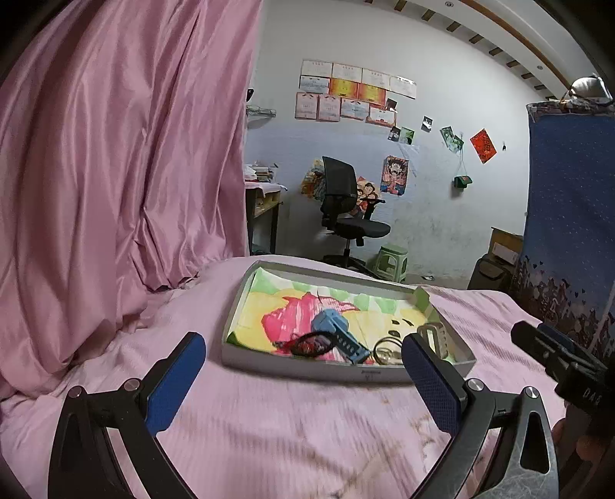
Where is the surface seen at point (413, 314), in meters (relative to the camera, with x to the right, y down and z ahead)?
(0.212, 0.092, 0.416)

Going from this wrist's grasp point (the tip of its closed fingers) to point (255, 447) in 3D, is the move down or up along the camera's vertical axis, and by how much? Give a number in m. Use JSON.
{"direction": "down", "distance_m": 0.100}

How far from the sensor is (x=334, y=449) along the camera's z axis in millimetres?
150

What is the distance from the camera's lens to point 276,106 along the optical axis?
1763 millimetres

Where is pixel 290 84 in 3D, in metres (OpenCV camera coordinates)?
(-0.125, -1.668, 1.682)

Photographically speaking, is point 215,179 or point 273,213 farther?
point 273,213

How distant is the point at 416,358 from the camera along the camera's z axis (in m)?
0.09

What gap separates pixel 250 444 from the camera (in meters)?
0.14

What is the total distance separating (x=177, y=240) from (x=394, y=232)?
6.297 feet

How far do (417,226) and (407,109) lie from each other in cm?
116.9

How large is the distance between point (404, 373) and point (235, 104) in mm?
1175

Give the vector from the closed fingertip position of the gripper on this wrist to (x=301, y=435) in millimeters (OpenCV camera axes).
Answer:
(-2, 104, 30)

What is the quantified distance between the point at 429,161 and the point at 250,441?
2424 millimetres

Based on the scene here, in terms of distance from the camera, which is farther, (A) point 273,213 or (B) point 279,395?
(A) point 273,213

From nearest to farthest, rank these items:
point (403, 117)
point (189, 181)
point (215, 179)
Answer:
1. point (189, 181)
2. point (215, 179)
3. point (403, 117)

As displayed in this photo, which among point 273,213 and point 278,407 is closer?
point 278,407

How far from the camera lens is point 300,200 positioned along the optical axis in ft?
6.73

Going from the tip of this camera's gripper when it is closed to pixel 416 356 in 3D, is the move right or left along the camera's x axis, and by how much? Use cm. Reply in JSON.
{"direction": "right", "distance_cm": 4.9}

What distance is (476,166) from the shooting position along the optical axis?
6.020ft

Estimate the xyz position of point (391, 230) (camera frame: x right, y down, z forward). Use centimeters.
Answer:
(82.6, -35.0, 210.4)

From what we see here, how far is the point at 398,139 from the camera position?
5.997 ft

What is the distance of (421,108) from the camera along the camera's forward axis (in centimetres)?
169.6

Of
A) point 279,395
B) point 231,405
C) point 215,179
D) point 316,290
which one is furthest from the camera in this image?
point 215,179

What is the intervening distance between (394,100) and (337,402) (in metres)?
2.40

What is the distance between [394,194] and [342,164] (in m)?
0.58

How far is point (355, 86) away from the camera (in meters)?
1.67

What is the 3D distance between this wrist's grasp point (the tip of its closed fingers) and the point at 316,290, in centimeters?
30.8
